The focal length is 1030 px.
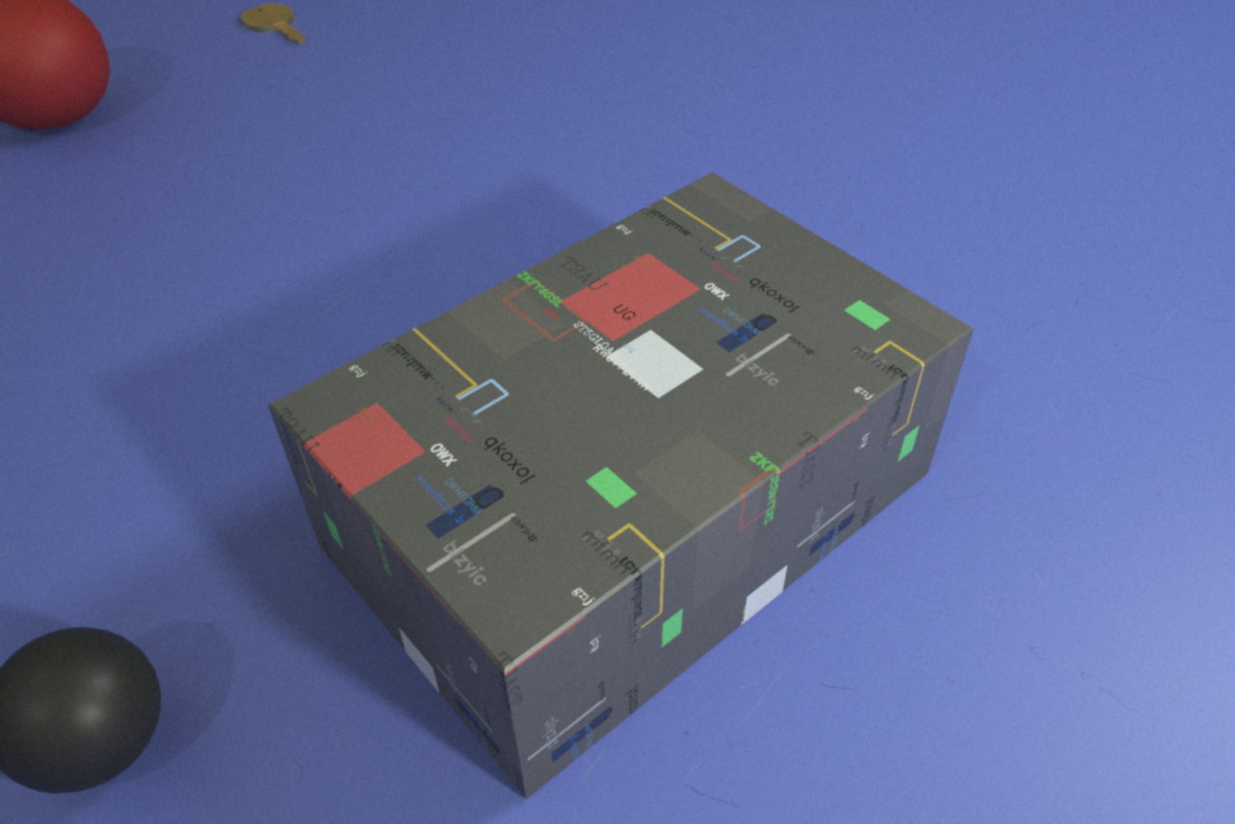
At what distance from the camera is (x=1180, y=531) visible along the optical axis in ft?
1.04

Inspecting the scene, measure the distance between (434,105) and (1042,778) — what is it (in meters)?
0.39

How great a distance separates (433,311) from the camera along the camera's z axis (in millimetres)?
391

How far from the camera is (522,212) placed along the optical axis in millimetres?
434

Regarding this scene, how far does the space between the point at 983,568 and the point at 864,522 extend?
3.7 cm

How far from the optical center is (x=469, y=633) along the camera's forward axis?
0.22 metres

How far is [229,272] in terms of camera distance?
408 mm

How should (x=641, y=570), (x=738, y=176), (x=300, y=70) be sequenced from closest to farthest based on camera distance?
(x=641, y=570) < (x=738, y=176) < (x=300, y=70)

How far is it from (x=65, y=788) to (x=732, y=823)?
0.16 m

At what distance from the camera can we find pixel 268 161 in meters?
0.46

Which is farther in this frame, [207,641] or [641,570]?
[207,641]

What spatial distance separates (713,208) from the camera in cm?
32.6

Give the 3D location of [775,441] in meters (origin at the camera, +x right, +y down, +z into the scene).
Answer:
(0.039, 0.007, 0.258)

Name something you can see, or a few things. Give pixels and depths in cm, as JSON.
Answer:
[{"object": "key", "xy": [272, 21], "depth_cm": 55.0}]

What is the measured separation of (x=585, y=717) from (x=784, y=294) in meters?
0.13

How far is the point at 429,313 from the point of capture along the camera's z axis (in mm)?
390

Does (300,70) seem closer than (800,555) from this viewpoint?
No

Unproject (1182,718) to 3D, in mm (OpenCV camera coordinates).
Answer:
(150, 81, 274)
